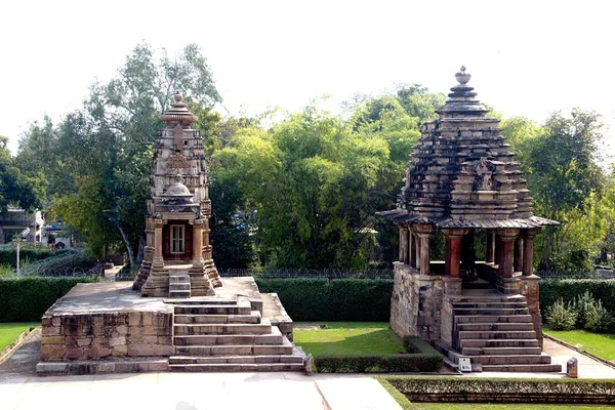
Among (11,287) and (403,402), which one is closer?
(403,402)

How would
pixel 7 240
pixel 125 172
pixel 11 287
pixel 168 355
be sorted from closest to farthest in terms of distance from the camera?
pixel 168 355, pixel 11 287, pixel 125 172, pixel 7 240

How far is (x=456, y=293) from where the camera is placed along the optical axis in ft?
72.1

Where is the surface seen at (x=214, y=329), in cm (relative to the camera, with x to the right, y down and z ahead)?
(-230, 308, 1908)

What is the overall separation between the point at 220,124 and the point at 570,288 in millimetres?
20984

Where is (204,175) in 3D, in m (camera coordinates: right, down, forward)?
(-3.10, -0.88, 23.17)

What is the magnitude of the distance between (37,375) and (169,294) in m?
4.09

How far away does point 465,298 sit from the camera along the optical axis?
70.4 feet

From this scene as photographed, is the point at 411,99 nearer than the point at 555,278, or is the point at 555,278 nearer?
the point at 555,278

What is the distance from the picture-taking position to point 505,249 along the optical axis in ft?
72.6

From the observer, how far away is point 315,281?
91.0ft

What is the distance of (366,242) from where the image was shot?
116 feet

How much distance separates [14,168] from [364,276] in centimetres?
3698

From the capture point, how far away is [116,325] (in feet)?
60.5

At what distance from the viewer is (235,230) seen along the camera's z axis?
31828mm

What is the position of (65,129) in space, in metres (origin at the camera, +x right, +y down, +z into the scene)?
(-11.07, -3.44, 35.22)

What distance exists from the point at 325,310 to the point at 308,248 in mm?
4416

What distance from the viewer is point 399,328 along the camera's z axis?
24594mm

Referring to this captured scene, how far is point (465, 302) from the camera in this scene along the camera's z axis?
70.1 ft

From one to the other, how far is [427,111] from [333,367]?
87.8 feet

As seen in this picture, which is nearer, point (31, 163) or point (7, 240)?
point (31, 163)

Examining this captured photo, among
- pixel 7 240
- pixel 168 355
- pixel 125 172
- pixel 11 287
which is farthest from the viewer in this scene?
pixel 7 240

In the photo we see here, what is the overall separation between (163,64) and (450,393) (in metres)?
24.1
